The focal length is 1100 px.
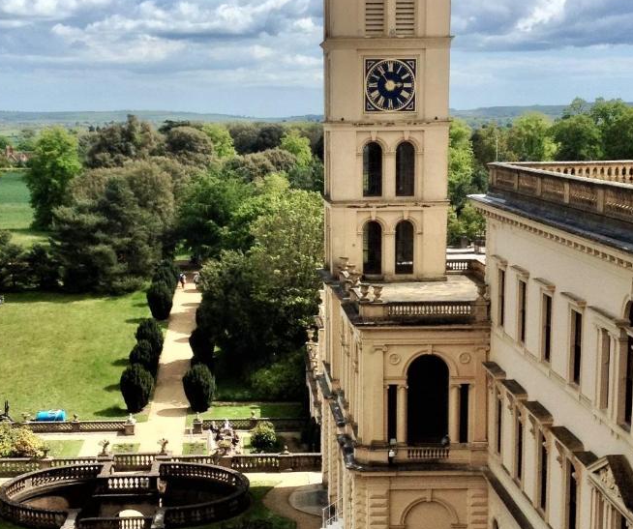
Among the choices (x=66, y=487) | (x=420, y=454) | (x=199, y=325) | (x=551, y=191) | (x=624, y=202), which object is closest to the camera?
(x=624, y=202)

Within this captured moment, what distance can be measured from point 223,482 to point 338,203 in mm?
14217

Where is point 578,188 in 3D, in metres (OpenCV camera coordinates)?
(6.21, -1.81, 26.17)

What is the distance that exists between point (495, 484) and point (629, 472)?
11.2m

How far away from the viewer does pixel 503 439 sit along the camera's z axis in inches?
1287

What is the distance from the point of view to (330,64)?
4042 centimetres

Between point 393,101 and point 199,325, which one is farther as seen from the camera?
point 199,325

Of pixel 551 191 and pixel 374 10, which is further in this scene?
pixel 374 10

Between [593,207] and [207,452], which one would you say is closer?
[593,207]

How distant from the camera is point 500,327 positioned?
3316 centimetres

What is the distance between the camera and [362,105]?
40.5 meters

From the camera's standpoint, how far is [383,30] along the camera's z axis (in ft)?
131

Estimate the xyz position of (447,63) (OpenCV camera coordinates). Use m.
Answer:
(4.79, -7.36, 40.21)

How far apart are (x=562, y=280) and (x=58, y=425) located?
37.2 m

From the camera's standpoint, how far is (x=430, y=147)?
40861mm

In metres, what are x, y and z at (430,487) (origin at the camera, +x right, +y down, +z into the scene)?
(3.60, 7.08, 34.74)

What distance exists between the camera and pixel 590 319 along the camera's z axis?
24.6m

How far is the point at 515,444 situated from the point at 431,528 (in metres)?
5.44

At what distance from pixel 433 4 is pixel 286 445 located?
2518 cm

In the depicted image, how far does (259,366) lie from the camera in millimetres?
68893

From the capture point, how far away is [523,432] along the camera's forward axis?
1203 inches

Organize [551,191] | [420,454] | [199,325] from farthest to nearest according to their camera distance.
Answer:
1. [199,325]
2. [420,454]
3. [551,191]

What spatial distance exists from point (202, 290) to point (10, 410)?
1727cm
